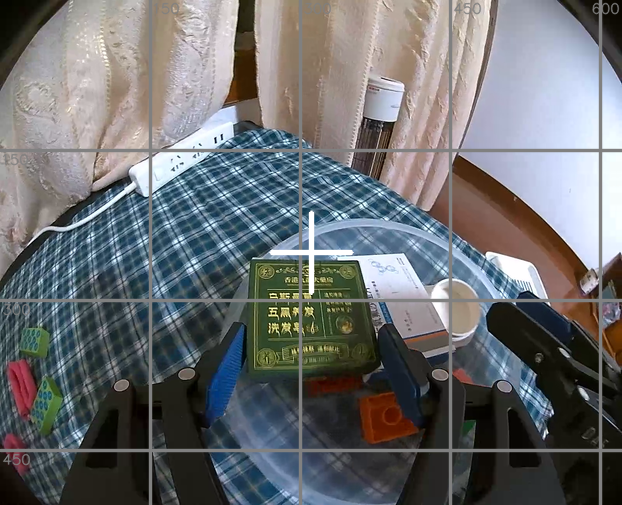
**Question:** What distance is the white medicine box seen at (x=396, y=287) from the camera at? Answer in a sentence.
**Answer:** The estimated depth of the white medicine box seen at (x=396, y=287) from the camera is 168 mm.

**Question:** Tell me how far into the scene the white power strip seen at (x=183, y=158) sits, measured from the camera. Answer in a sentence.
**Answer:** The photo places the white power strip seen at (x=183, y=158) at a depth of 288 mm.

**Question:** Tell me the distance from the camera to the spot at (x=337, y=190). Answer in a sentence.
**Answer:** The camera sees the spot at (x=337, y=190) at a depth of 281 mm.

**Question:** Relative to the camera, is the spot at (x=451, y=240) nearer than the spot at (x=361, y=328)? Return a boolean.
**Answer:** false

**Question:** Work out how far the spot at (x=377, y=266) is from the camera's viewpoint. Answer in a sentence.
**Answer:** Along the camera's viewing axis, the spot at (x=377, y=266) is 184 mm out.

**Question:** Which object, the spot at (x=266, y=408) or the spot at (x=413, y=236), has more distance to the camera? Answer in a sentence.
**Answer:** Comparing the spot at (x=413, y=236) and the spot at (x=266, y=408), the more distant object is the spot at (x=413, y=236).

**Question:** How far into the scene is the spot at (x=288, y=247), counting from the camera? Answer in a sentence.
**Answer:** The distance between the lens and the spot at (x=288, y=247) is 180 mm.

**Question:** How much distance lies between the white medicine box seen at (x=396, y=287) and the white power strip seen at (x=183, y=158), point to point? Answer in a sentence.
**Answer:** The white power strip seen at (x=183, y=158) lies at a distance from the white medicine box seen at (x=396, y=287) of about 327 mm.

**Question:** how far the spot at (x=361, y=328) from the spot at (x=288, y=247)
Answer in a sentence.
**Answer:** The Euclidean distance from the spot at (x=361, y=328) to the spot at (x=288, y=247) measures 89 mm.

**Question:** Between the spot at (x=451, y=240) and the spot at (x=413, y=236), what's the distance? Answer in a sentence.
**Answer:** Taking depth into account, the spot at (x=451, y=240) and the spot at (x=413, y=236) are 80 mm apart.

